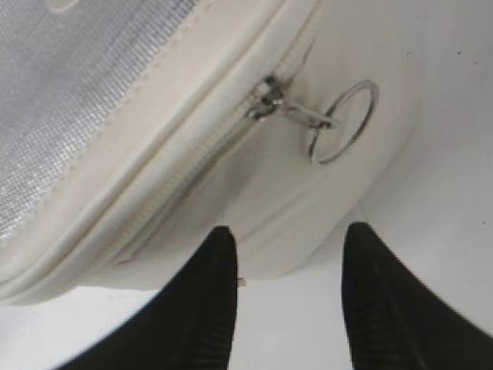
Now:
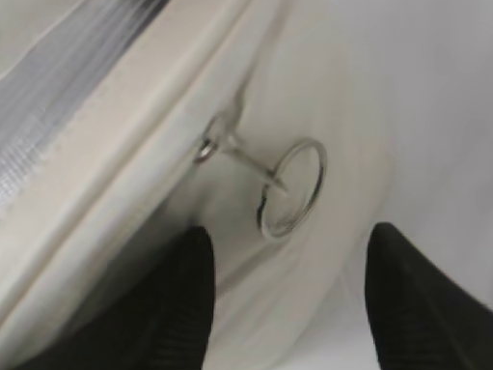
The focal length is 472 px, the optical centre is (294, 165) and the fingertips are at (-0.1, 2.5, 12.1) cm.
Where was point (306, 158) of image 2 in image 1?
[359, 98]
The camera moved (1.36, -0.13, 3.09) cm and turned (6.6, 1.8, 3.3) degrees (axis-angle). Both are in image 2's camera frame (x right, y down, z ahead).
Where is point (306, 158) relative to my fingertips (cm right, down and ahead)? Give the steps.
In image 1: (359, 98)
Lens distortion: small
Without the rotation = (359, 98) rotated by (-6.6, -1.8, -3.3) degrees = (341, 150)
Disparity in x = 341 - 306 = 35 px
Pixels from centre = 341 - 294 = 47 px
Depth = (focal length · move right - pixels from centre · move ahead) / disparity = (472 · 1.36 - 47 · 3.09) / 35 = (641.92 - 145.23) / 35 = 496.69 / 35 = 14.2 cm
Right of the camera = (x - centre x) · depth / focal length = (306 - 294) · 14.2 / 472 = 0.4 cm
Down from the camera = (y - centre y) · depth / focal length = (158 - 165) · 14.2 / 472 = -0.2 cm
From the fingertips = (right, down, depth) - fingertips = (0.4, -0.2, 14.2) - (-0.1, 2.5, 12.1) = (0.5, -2.7, 2.1) cm
Is that point where the fingertips would close? no
